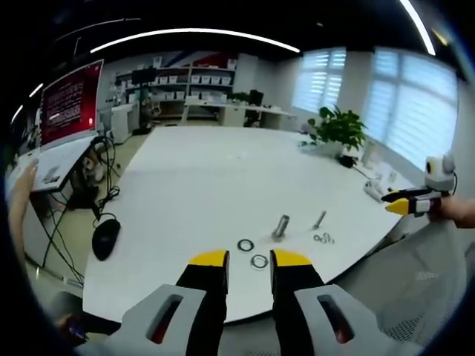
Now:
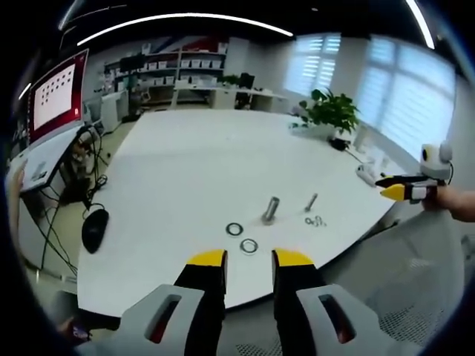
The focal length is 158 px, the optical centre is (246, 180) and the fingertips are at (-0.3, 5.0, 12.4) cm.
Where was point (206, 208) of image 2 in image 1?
[218, 224]
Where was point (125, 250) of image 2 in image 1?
[135, 259]
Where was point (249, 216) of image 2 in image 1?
[259, 233]
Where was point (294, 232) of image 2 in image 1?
[303, 248]
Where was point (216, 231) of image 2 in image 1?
[227, 245]
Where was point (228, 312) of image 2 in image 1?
[238, 324]
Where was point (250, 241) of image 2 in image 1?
[260, 257]
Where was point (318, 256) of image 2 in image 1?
[325, 271]
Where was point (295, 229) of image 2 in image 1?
[303, 246]
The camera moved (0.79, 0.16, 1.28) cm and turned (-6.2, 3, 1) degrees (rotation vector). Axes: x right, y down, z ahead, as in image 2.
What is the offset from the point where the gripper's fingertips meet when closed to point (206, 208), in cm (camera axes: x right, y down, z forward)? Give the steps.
Match in image 1: (218, 224)
Lens distortion: small
Corrected for the turn = (218, 224) rotated by (6.2, -3, -1) degrees = (211, 207)
Disparity in x = 211 - 206 = 5 px, too small to triangulate
Estimated depth ≈ 34.9 cm
Right of the camera ≈ -9.2 cm
Down from the camera ≈ 6.5 cm
Offset = (right, down, depth) - fingertips = (-9.2, 6.5, 34.9) - (-0.3, 5.0, 12.4) = (-8.9, 1.5, 22.5) cm
Between the fingers? no
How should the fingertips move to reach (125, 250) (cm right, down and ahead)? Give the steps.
Match in image 1: (135, 259)
Lens distortion: too large to triangulate
Estimated depth ≈ 21.7 cm
Right of the camera ≈ -23.7 cm
Down from the camera ≈ 13.7 cm
Offset = (right, down, depth) - fingertips = (-23.7, 13.7, 21.7) - (-0.3, 5.0, 12.4) = (-23.4, 8.7, 9.3) cm
Between the fingers? no
